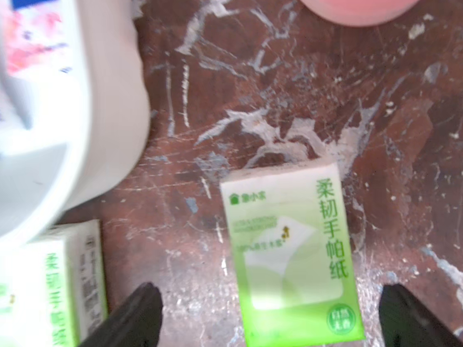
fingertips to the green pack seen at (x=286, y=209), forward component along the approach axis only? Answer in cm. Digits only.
3.3

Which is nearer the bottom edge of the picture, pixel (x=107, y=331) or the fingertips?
pixel (x=107, y=331)

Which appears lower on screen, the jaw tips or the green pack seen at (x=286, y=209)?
the jaw tips

